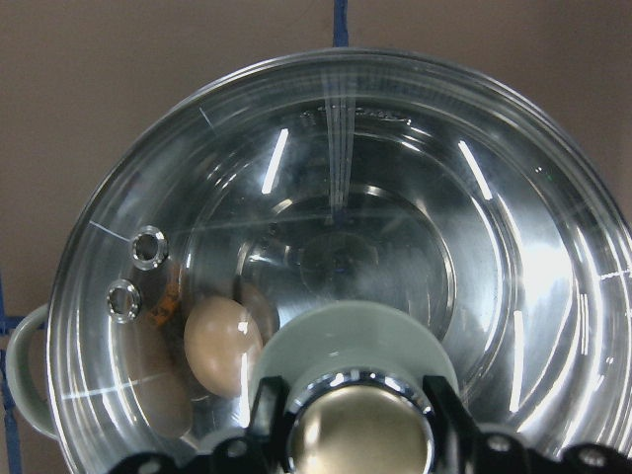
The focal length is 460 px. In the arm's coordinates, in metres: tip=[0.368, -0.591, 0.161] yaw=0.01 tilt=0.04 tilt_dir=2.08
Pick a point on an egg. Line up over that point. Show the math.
Egg: at (222, 336)
Going straight down, the gripper lands at: (351, 402)
Error right in the image: about -0.065 m
Error up in the image: about 0.000 m
Image right, in the arm's axes = (cos(yaw), sin(yaw)) = (cos(0.01), sin(0.01)) = (1.000, 0.010)
Image up, in the arm's axes = (-sin(yaw), cos(yaw)) = (-0.010, 1.000)
Move = error right * image right + error up * image up = -0.065 * (1.000, 0.010) + 0.000 * (-0.010, 1.000) = (-0.065, -0.001) m
New position = tip + move = (0.368, -0.591) + (-0.065, -0.001) = (0.303, -0.592) m
Distance to move = sqrt((-0.065)^2 + (-0.001)^2) = 0.065 m
Lined up already (within 0.02 m)? 0.065 >= 0.02, so no
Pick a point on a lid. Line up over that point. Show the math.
Lid: at (393, 180)
Going straight down, the gripper lands at: (351, 402)
Error right in the image: about 0.031 m
Error up in the image: about 0.082 m
Image right, in the arm's axes = (cos(yaw), sin(yaw)) = (cos(0.01), sin(0.01)) = (1.000, 0.010)
Image up, in the arm's axes = (-sin(yaw), cos(yaw)) = (-0.010, 1.000)
Move = error right * image right + error up * image up = 0.031 * (1.000, 0.010) + 0.082 * (-0.010, 1.000) = (0.030, 0.082) m
New position = tip + move = (0.368, -0.591) + (0.030, 0.082) = (0.398, -0.509) m
Distance to move = sqrt(0.030^2 + 0.082^2) = 0.087 m
Lined up already (within 0.02 m)? 0.087 >= 0.02, so no
